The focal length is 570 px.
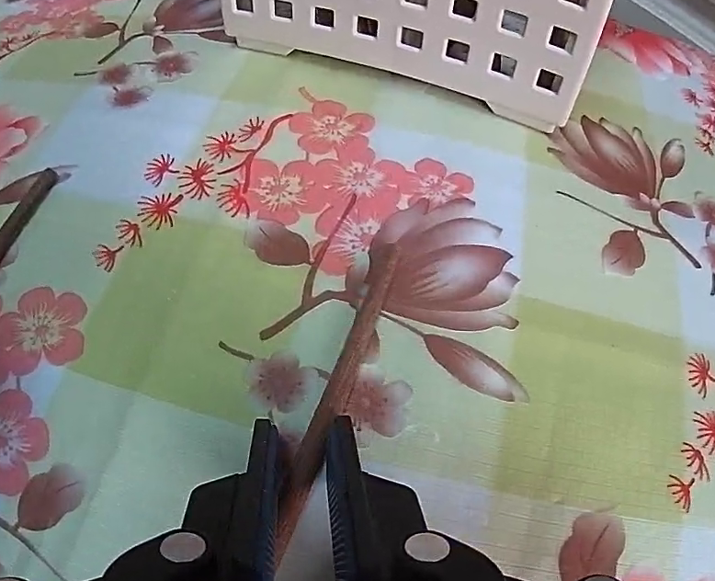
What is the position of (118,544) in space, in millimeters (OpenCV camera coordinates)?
(-54, 58, 112)

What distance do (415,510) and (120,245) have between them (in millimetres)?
116

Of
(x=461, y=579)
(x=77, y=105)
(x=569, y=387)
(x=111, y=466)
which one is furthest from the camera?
(x=77, y=105)

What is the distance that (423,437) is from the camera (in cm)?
13.2

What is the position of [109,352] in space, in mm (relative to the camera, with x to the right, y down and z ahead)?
(-65, 16, 138)

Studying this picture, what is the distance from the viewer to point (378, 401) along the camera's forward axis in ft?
0.448

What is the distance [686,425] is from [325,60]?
0.599ft

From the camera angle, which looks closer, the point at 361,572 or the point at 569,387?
the point at 361,572

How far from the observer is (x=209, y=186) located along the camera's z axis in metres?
0.172

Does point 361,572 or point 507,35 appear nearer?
point 361,572

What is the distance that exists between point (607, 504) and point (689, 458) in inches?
1.21

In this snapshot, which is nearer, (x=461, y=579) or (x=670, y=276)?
(x=461, y=579)

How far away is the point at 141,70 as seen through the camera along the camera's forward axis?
207 millimetres

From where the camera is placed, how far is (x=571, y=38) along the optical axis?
6.41 inches

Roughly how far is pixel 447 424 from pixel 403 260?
0.049 meters

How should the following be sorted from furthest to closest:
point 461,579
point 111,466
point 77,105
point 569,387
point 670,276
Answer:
point 77,105, point 670,276, point 569,387, point 111,466, point 461,579

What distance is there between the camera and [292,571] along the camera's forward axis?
112mm

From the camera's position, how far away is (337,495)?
0.323 feet

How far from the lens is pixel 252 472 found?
0.321 ft

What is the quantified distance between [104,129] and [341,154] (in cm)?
8.8

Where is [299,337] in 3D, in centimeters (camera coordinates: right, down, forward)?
(-1.5, 1.2, 14.5)

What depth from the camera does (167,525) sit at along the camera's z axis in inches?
4.55

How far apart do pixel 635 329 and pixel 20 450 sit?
0.172 m
